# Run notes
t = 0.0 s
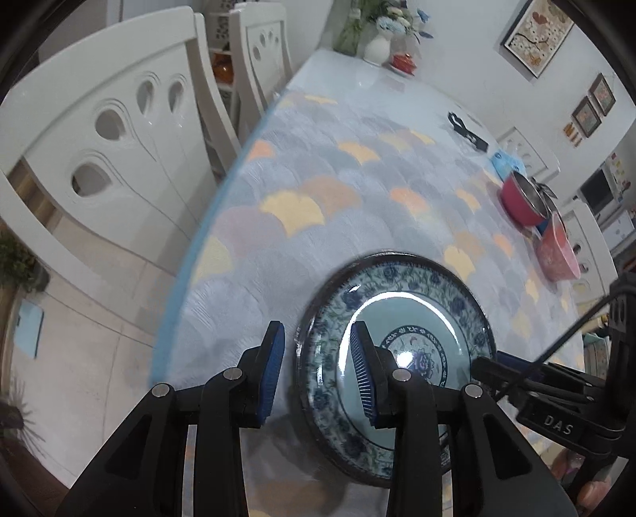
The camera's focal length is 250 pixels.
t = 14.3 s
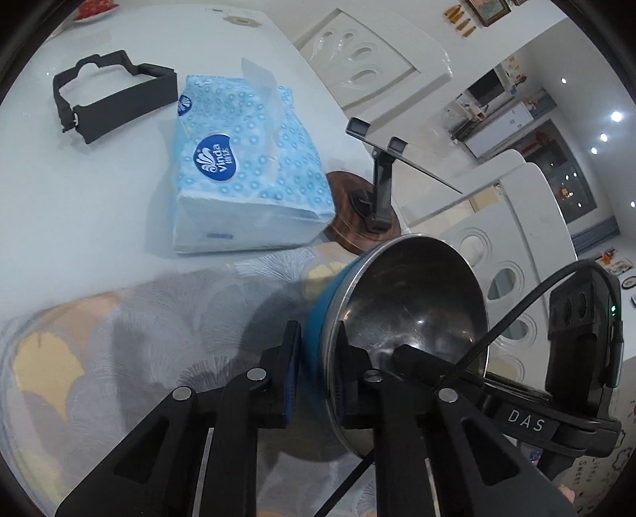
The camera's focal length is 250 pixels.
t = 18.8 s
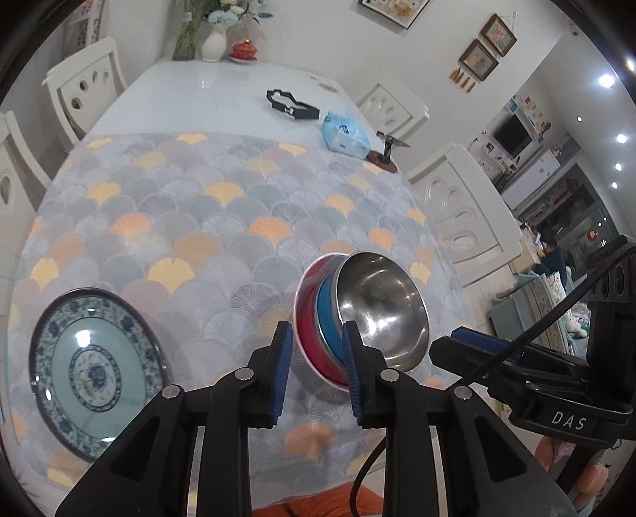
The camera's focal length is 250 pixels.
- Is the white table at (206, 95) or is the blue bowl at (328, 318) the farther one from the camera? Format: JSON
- {"result": "white table"}
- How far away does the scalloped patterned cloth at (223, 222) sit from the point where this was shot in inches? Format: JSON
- {"result_in": 11.9}
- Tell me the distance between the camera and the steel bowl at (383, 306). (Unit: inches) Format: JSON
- {"result_in": 9.1}
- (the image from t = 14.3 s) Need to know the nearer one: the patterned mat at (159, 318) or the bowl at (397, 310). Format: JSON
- {"result": "patterned mat"}
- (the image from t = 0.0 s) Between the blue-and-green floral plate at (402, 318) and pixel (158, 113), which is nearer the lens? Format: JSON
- {"result": "blue-and-green floral plate at (402, 318)"}
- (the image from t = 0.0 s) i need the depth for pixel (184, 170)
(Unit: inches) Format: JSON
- {"result_in": 11.8}
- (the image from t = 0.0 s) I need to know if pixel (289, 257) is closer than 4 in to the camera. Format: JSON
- {"result": false}
